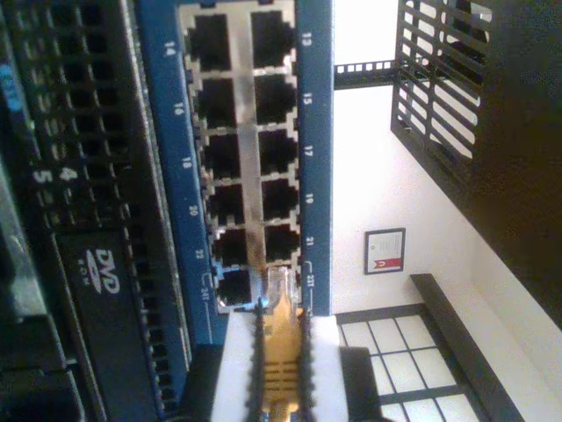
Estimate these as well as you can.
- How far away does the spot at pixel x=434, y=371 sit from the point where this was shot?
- 4.622 m.
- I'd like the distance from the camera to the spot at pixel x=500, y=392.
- 4.242 m.
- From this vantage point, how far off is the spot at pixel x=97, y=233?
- 0.131 m.
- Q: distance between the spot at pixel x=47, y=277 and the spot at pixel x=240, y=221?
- 0.051 m.
